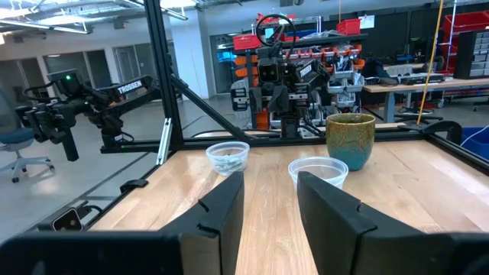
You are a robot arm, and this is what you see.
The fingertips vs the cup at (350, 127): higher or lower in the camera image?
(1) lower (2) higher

(1)

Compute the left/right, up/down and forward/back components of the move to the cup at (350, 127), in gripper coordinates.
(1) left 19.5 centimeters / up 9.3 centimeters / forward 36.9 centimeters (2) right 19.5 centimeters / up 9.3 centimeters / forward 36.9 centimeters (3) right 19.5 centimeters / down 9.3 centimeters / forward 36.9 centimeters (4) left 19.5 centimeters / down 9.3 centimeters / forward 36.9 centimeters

(3)

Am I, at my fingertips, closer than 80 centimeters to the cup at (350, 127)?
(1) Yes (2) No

(1)

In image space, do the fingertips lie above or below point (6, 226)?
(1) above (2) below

(1)

